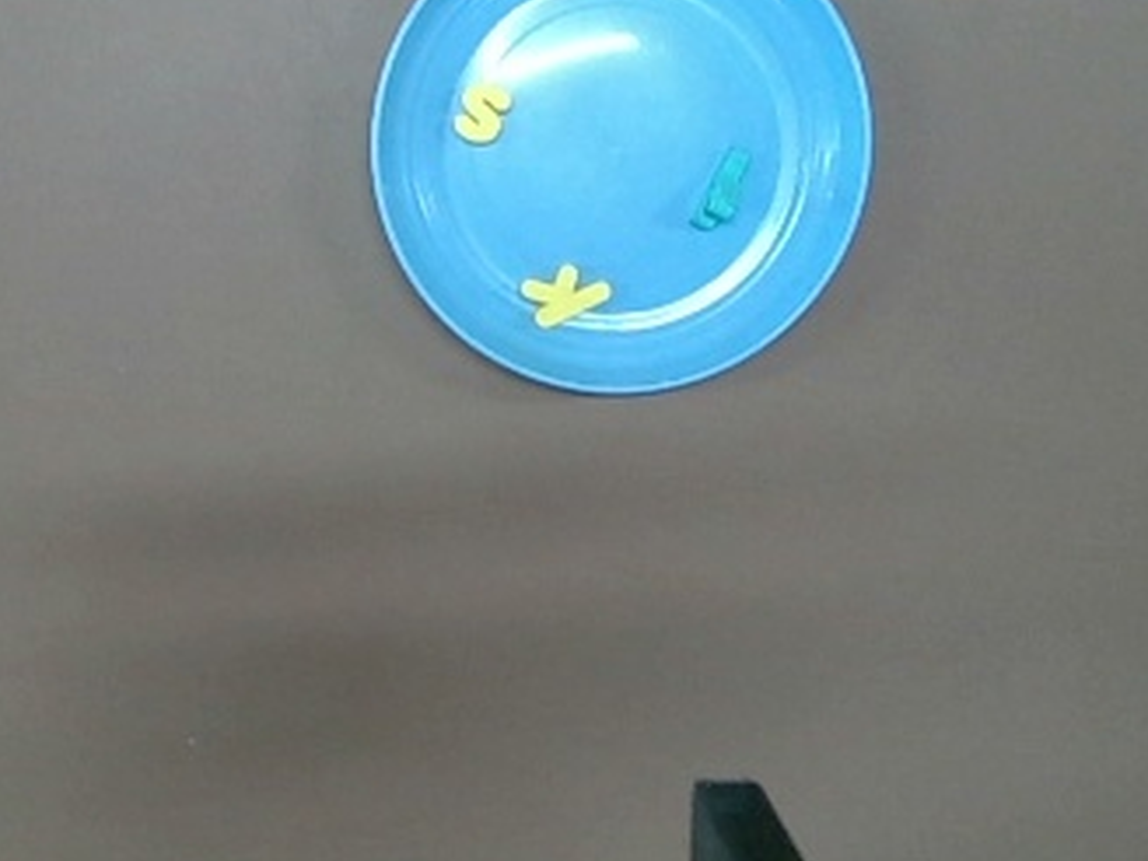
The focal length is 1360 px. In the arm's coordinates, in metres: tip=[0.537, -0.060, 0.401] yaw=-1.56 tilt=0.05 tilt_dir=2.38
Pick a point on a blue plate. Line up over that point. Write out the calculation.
Blue plate: pixel (624, 92)
Going straight down, the gripper lands at: (389, 330)
Gap right in the picture ≈ 0.097 m
Gap up in the picture ≈ 0.097 m
Picture right, in the arm's axes = (cos(yaw), sin(yaw)) = (cos(-1.56), sin(-1.56)) = (0.011, -1.000)
Picture up, in the arm's axes = (-sin(yaw), cos(yaw)) = (1.000, 0.011)
Move = gap right * picture right + gap up * picture up = 0.097 * (0.011, -1.000) + 0.097 * (1.000, 0.011) = (0.098, -0.096) m
Goal = tip + move = (0.537, -0.060) + (0.098, -0.096) = (0.635, -0.156) m
Length of the move = sqrt(0.098^2 + (-0.096)^2) = 0.137 m
Lined up to begin with (within 0.02 m)? 0.137 >= 0.02, so no
